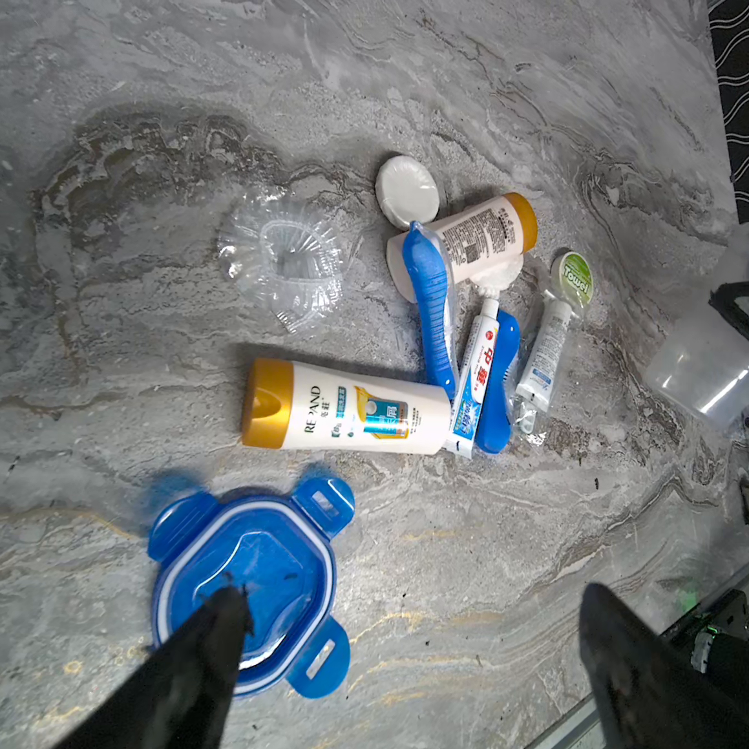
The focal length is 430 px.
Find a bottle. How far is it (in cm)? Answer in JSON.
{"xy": [309, 408], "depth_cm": 22.1}
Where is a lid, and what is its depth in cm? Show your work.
Position in the image: (253, 542)
Edges: (157, 584), (335, 587)
Apparent size = sqrt((335 - 157)**2 + (587 - 584)**2) = 178 px
Physical size ~ 8.4 cm
Distance = focal length * physical size / apparent size = 430 * 8.4 / 178 = 20.3 cm
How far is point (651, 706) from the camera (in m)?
0.08
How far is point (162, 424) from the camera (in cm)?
20.5
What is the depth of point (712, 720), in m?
0.06
